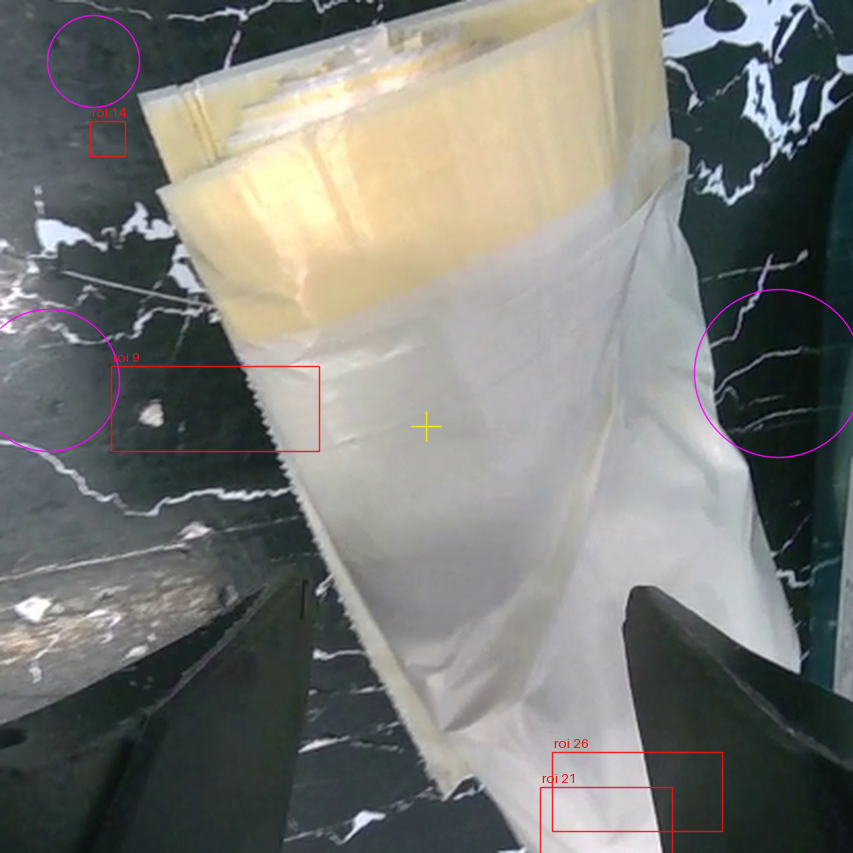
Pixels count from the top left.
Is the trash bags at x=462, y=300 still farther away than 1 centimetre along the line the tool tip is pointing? yep
